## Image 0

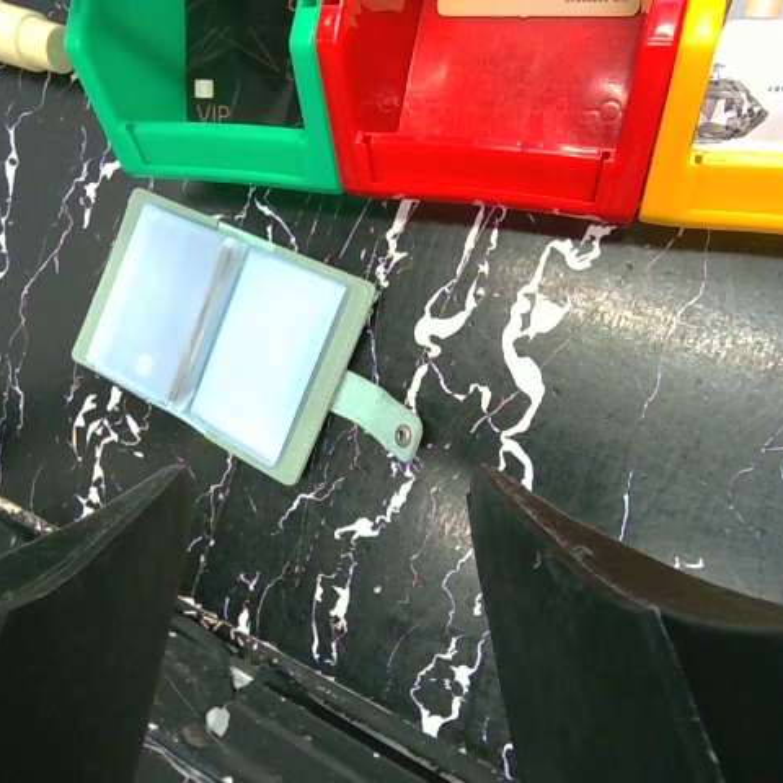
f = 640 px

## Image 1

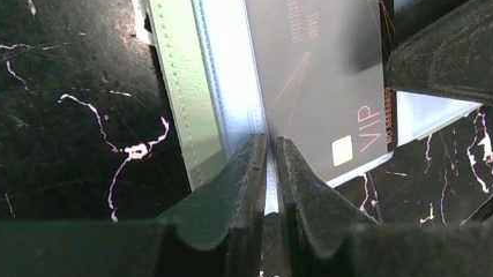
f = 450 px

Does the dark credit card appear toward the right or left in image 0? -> left
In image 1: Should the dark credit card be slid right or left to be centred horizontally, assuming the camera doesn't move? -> left
